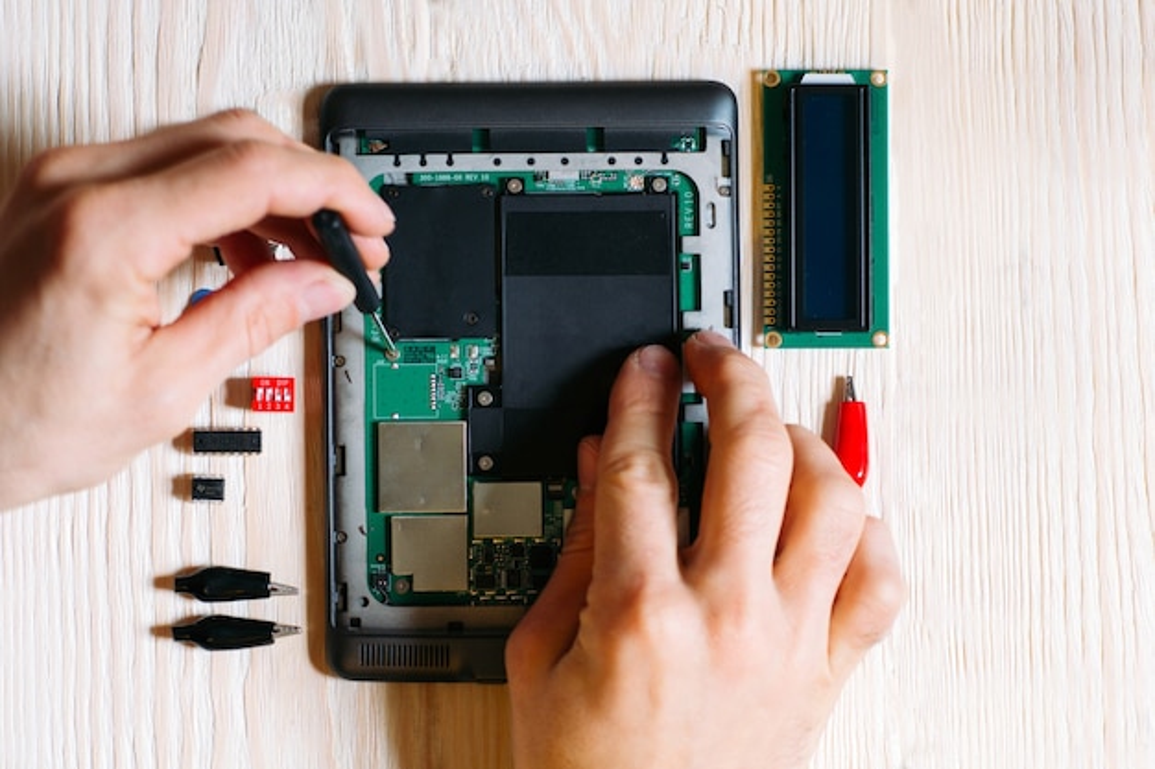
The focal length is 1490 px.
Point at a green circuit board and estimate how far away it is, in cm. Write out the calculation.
Pixel: (441, 419)
Endpoints: (412, 603), (593, 172)
Apparent size = √((593 − 412)² + (603 − 172)²) = 467 px
Real size ≈ 13.4 cm
Distance from the camera = focal length × real size ÷ apparent size = 1490 × 13.4 ÷ 467 = 42.8 cm
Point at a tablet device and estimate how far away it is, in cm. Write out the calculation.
Pixel: (504, 342)
Endpoints: (382, 679), (604, 87)
Apparent size = √((604 − 382)² + (679 − 87)²) = 632 px
Real size ≈ 18.1 cm
Distance from the camera = focal length × real size ÷ apparent size = 1490 × 18.1 ÷ 632 = 42.7 cm
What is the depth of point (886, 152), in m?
0.431
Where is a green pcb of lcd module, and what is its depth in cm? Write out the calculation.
Pixel: (825, 207)
Endpoints: (821, 70), (825, 343)
Apparent size = √((825 − 821)² + (343 − 70)²) = 273 px
Real size ≈ 7.8 cm
Distance from the camera = focal length × real size ÷ apparent size = 1490 × 7.8 ÷ 273 = 42.6 cm
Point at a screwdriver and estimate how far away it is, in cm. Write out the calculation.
Pixel: (353, 270)
Endpoints: (321, 209), (397, 358)
Apparent size = √((397 − 321)² + (358 − 209)²) = 167 px
Real size ≈ 4.1 cm
Distance from the camera = focal length × real size ÷ apparent size = 1490 × 4.1 ÷ 167 = 36.6 cm
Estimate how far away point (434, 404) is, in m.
0.428
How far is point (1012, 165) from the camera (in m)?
0.434
